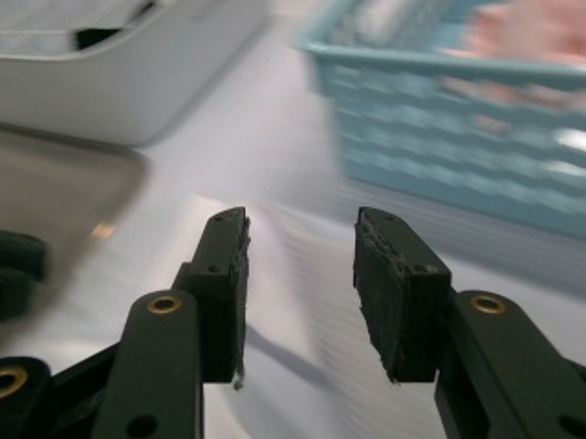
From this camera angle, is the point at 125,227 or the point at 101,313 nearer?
the point at 101,313

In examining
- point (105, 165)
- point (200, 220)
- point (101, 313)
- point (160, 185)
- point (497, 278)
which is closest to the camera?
point (497, 278)

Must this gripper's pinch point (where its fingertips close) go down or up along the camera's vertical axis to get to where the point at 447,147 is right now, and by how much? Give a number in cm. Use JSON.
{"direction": "up", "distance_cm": 3.7}

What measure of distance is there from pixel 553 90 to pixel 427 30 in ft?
0.620

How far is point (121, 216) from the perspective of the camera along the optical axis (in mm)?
247

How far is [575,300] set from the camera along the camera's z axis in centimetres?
16.2

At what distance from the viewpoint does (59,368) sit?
7.27 inches

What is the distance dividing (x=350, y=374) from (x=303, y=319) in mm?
32

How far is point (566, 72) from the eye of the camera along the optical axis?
0.418 ft

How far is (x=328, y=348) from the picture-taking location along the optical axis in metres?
0.168

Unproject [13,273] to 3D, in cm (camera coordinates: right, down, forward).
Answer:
(-13.6, 2.6, 18.4)

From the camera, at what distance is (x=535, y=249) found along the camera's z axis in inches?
7.06

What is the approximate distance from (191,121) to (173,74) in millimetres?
37

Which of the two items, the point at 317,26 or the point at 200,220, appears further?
the point at 200,220

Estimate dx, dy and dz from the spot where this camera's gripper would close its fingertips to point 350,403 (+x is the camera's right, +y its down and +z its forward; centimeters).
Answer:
(2.0, 6.4, 4.0)

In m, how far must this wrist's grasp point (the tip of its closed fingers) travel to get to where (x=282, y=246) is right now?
0.095

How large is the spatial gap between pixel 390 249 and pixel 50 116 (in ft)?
1.031

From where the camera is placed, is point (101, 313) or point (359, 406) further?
point (101, 313)

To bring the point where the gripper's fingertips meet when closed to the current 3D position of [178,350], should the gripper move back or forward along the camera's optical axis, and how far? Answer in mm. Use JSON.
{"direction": "back", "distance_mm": 54}

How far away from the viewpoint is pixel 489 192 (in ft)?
0.598

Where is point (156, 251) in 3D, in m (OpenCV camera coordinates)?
(-0.078, 0.018, 0.222)

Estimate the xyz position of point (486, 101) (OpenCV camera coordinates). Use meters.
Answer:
(0.070, -0.043, 0.149)

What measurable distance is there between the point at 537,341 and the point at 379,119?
0.134m

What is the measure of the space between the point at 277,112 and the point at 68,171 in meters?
0.162

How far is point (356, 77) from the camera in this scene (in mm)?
170

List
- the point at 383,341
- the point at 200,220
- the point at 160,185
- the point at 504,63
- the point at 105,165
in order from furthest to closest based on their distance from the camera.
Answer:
the point at 105,165 → the point at 160,185 → the point at 200,220 → the point at 504,63 → the point at 383,341

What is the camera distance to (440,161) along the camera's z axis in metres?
0.183
